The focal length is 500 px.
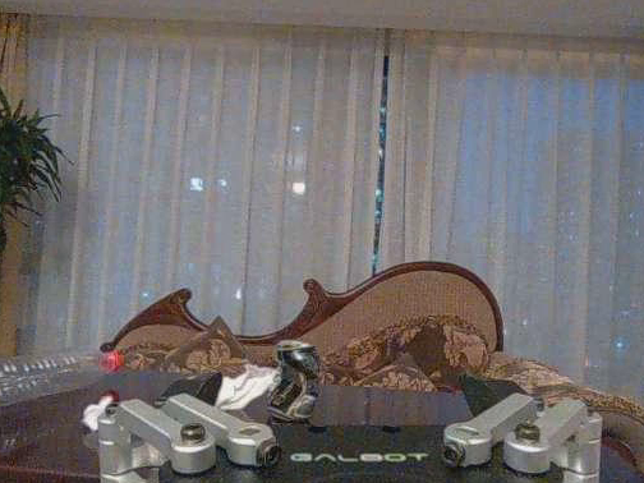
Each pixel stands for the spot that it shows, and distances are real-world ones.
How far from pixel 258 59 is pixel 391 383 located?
2023mm

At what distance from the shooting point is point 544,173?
280.7cm

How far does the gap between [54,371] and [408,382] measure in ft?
4.112

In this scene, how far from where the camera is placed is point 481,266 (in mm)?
2763

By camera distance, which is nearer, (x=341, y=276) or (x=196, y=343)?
(x=196, y=343)

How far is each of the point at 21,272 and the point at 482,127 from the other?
108.71 inches

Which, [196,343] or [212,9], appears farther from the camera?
[212,9]

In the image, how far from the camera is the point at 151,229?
2.845 m

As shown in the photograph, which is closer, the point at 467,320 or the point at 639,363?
the point at 467,320

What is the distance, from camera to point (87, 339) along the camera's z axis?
9.123 feet

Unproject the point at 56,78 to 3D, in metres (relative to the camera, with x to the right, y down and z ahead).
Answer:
(-1.546, -0.950, 2.930)

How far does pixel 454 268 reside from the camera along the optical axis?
2.149m

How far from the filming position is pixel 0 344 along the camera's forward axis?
107.40 inches

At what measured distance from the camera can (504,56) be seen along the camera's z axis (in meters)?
2.888

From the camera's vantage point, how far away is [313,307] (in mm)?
2181

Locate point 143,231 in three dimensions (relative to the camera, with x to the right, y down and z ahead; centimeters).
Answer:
(-101.6, -5.4, 284.6)

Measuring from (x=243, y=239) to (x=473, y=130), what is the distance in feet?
4.695

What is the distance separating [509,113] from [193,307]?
2091 millimetres

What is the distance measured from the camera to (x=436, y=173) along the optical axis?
9.286ft

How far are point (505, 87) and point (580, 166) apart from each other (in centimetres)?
61.1

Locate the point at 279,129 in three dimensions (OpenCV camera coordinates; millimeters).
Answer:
(-241, -629, 2853)
